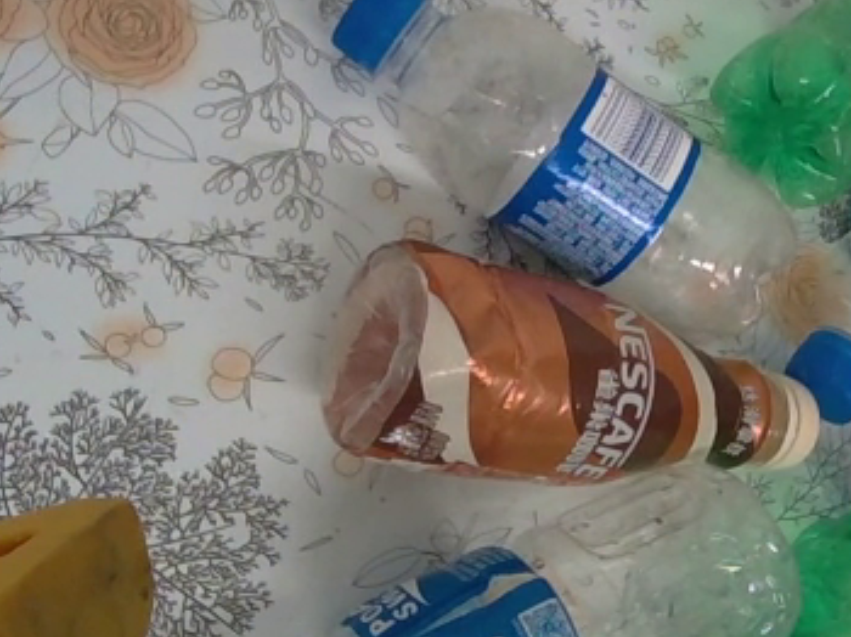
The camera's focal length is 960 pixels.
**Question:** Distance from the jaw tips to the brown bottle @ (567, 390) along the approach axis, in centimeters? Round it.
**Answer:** 13 centimeters

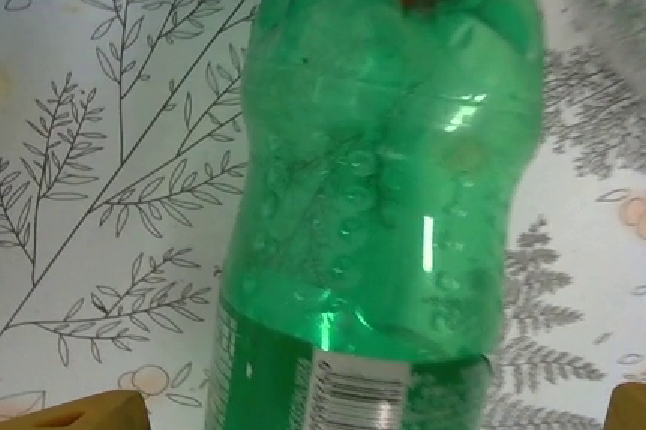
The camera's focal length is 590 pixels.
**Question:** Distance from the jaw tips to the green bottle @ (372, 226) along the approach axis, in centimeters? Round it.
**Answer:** 2 centimeters

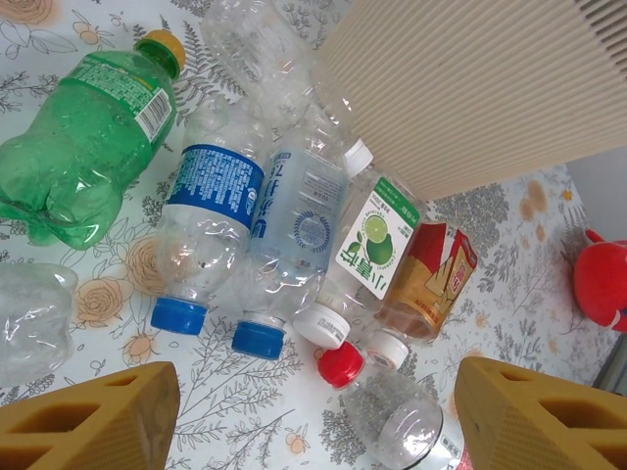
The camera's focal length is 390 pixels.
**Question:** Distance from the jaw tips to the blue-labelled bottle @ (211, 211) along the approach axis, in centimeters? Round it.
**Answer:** 14 centimeters

